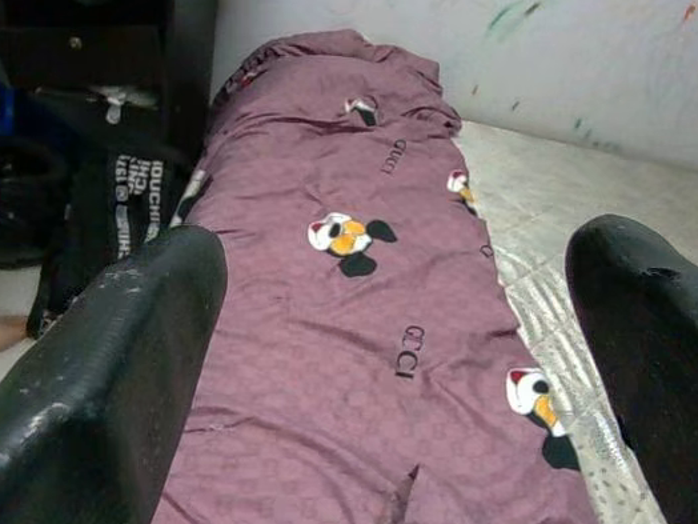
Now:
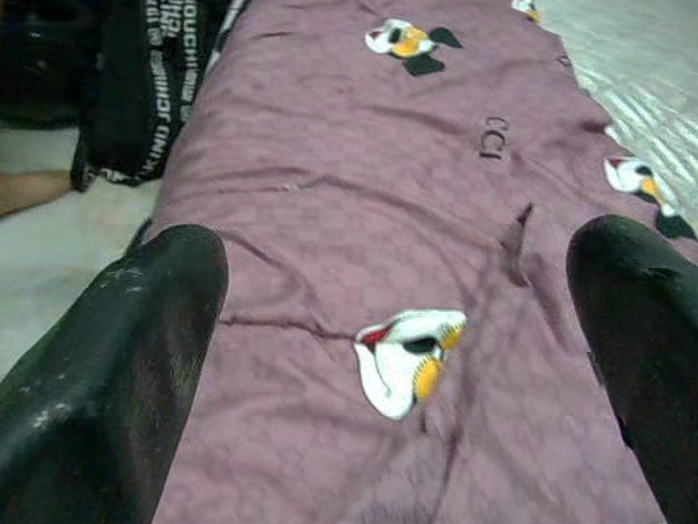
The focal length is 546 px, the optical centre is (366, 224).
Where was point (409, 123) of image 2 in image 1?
[335, 339]
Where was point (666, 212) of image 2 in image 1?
[556, 433]
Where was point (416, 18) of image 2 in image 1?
[356, 208]
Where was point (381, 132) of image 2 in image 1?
[308, 352]
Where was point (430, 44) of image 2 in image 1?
[366, 241]
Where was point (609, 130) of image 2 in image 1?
[520, 329]
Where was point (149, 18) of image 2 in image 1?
[118, 176]
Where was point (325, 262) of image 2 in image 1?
[238, 517]
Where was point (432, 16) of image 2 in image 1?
[371, 205]
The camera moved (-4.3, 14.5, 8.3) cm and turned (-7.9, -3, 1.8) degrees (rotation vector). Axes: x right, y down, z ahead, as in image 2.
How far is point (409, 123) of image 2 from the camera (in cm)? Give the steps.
In image 1: (335, 339)
Lens distortion: small
With the camera's turn undone = (335, 339) rotated by (7.9, 3, -1.8) degrees = (366, 262)
Parallax in y = 262 - 123 = 139 px
Pixels from centre = 262 - 224 = 38 px
Depth = (focal length * move down - pixels from centre * move ahead) / parallax = (546 * 14.5 - 38 * 8.3) / 139 = (7917 - 315.4) / 139 = 7601.6 / 139 = 54.7 cm
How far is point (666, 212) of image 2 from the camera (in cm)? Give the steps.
In image 1: (556, 433)
Lens distortion: small
With the camera's turn undone = (556, 433) rotated by (7.9, 3, -1.8) degrees = (585, 347)
Parallax in y = 347 - 212 = 135 px
Pixels from centre = 347 - 224 = 123 px
Depth = (focal length * move down - pixels from centre * move ahead) / parallax = (546 * 14.5 - 123 * 8.3) / 135 = (7917 - 1020.9) / 135 = 6896.1 / 135 = 51.1 cm
